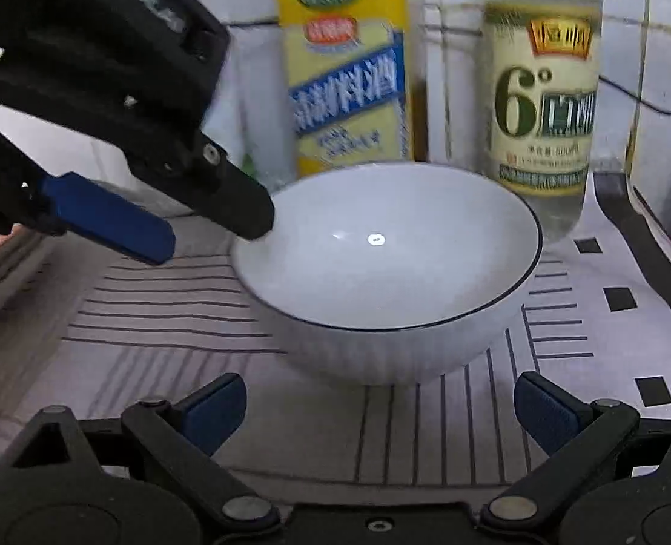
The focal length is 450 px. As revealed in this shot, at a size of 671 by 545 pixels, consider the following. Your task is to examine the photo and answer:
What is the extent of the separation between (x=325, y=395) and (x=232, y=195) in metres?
0.098

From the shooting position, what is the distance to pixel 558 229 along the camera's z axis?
0.241 meters

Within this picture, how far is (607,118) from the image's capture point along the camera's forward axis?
0.906 ft

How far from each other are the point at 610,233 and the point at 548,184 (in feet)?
0.215

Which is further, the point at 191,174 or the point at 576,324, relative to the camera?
the point at 576,324

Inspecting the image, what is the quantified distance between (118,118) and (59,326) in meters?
0.212

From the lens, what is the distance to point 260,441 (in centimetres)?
16.4

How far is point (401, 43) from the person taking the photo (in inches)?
8.02

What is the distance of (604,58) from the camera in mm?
251

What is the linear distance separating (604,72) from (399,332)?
10.71 inches

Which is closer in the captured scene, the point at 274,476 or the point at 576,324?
the point at 274,476

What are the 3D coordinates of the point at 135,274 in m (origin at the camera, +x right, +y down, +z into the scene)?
(-0.130, 0.001, 0.273)

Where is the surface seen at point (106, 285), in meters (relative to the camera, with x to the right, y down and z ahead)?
(-0.150, 0.008, 0.267)

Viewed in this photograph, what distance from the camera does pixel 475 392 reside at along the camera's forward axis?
0.557 ft

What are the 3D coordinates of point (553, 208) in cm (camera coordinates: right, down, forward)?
(12.3, -3.7, 23.3)

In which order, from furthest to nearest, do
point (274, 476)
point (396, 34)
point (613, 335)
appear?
point (396, 34) → point (613, 335) → point (274, 476)

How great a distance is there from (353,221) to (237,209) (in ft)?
0.321

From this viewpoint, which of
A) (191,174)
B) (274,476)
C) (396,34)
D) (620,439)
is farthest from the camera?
(396,34)

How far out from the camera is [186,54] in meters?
0.080

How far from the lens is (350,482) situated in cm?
14.6

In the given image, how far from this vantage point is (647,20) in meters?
0.224

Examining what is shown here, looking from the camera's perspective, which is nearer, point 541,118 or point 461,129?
point 541,118

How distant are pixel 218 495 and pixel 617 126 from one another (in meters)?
0.347
